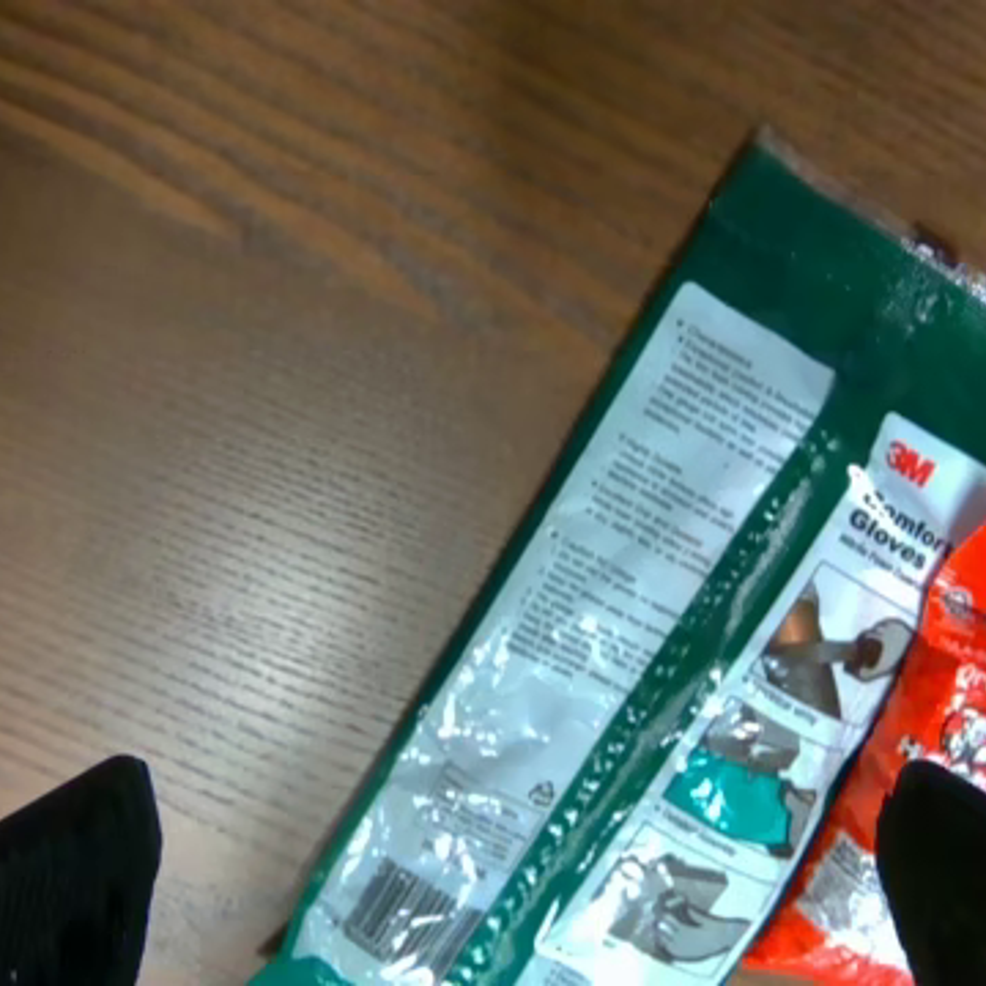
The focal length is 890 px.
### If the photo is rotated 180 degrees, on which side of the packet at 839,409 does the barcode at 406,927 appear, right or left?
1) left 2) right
2)

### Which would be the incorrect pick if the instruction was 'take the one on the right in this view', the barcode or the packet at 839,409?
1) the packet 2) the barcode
2)

